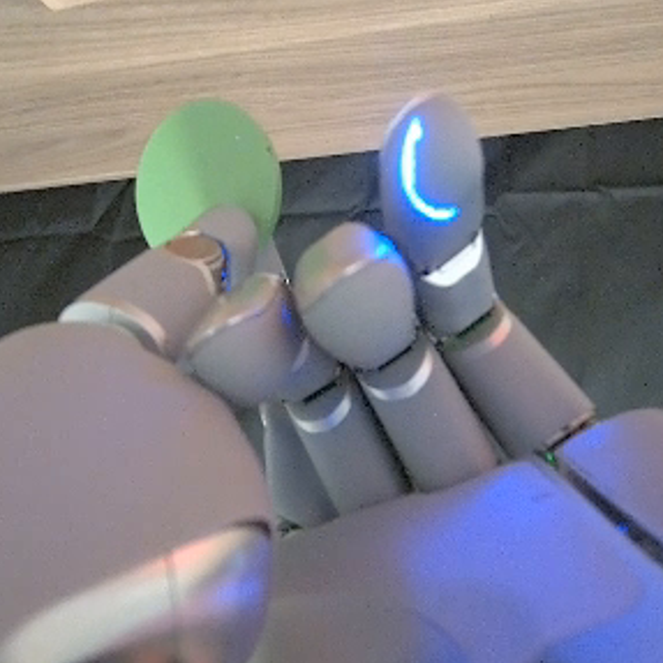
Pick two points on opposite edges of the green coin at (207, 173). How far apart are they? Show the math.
Physical span ≈ 3.8 cm
Edges: (137, 173), (280, 173)
Apparent span = 280 − 137 = 143 px
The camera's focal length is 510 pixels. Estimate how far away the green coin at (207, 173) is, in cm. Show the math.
Depth = focal length × physical span / apparent span = 510 × 3.8 / 143 = 13.6 cm
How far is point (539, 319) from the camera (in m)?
0.523
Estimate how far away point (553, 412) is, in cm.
9.1
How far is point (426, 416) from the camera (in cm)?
9.1
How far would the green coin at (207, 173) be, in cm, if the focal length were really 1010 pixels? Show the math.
Depth = focal length × physical span / apparent span = 1010 × 3.8 / 143 = 26.8 cm
